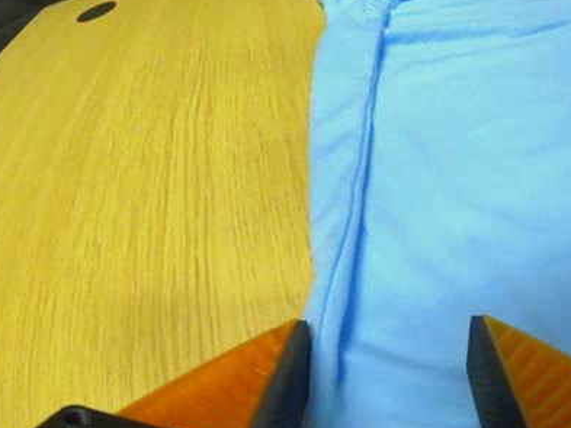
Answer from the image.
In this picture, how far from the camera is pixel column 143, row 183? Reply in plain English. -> In this image, the depth of pixel column 143, row 183 is roughly 24.8 cm.
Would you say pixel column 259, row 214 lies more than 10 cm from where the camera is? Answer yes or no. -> yes
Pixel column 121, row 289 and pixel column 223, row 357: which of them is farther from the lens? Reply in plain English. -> Between pixel column 121, row 289 and pixel column 223, row 357, the greater distance from the camera belongs to pixel column 121, row 289.
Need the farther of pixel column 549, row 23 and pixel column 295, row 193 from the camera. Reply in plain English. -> Of pixel column 549, row 23 and pixel column 295, row 193, the more distant from the viewpoint is pixel column 549, row 23.
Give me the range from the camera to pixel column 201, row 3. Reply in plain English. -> The camera is separated from pixel column 201, row 3 by 43.0 cm.
